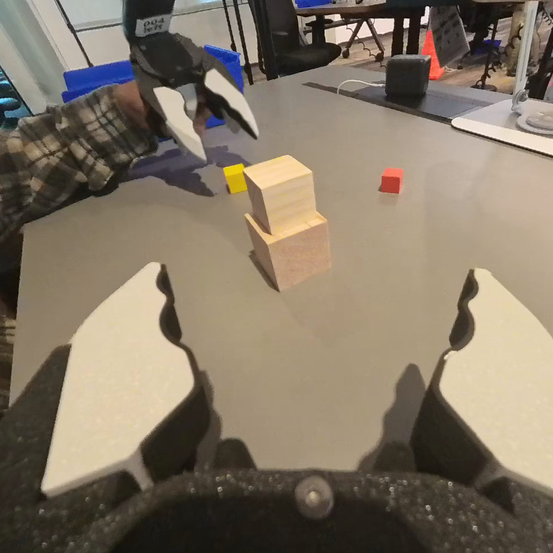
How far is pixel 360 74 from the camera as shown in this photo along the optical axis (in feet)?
2.48

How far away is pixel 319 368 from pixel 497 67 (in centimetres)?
455.3

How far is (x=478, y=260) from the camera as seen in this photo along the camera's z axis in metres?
0.24

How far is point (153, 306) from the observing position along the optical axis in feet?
0.33

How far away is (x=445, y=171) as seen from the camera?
0.36 meters

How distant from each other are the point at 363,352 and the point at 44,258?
0.35 m

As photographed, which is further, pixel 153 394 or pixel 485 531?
pixel 153 394

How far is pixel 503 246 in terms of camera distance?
0.25 meters

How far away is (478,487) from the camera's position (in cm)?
5.6

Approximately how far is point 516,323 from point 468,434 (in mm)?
43

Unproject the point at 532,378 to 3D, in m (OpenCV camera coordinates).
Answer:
(0.061, 0.024, 0.067)

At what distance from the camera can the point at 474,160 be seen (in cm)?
36.6

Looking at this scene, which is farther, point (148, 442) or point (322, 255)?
point (322, 255)

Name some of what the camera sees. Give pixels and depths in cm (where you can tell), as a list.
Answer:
- medium plain wooden cube [280,191]: 21.8 cm
- plaid sleeve [42,155]: 41.6 cm
- yellow cube [234,178]
- black box [407,80]: 56.4 cm
- grey table [403,256]: 26.6 cm
- biggest plain wooden cube [293,256]: 24.7 cm

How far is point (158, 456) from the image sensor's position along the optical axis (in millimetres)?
65

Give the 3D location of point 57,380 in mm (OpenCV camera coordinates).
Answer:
(-48, 24, 78)

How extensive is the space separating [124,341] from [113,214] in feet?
1.24

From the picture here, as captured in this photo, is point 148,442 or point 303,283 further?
point 303,283
